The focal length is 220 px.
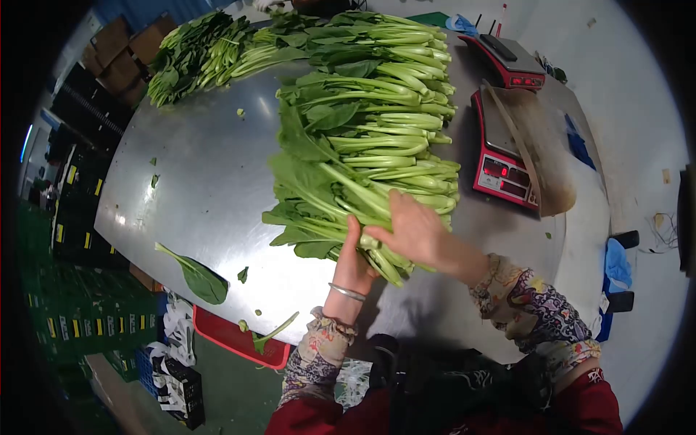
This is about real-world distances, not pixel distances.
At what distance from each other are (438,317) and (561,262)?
414 mm

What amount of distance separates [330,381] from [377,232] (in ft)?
0.839

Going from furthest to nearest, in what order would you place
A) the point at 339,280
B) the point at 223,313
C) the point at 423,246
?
1. the point at 223,313
2. the point at 339,280
3. the point at 423,246

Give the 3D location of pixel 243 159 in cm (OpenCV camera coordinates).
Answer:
(-31.0, -17.0, 54.6)

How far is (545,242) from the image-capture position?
0.467m

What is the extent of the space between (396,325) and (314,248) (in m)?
0.241

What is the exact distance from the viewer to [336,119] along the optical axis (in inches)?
13.38

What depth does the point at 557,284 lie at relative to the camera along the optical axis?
388 millimetres

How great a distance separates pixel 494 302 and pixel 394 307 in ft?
0.869

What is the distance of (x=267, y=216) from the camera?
0.455 meters

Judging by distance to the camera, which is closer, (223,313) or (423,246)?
(423,246)

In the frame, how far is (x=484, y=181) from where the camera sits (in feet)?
1.507

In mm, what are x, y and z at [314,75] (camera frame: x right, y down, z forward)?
(-82, -292, 375)

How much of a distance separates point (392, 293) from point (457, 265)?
0.231 meters

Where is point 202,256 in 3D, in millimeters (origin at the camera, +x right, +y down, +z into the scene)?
(-404, 94, 482)

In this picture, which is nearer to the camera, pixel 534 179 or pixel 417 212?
pixel 417 212

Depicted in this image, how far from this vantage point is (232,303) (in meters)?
0.455

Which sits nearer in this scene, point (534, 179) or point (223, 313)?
point (534, 179)

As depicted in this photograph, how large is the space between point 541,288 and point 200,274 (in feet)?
2.275

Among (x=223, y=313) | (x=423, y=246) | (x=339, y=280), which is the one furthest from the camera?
(x=223, y=313)

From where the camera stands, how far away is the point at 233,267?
47.4 centimetres

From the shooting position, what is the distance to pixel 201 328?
2.894 feet

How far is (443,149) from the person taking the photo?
1.793 ft
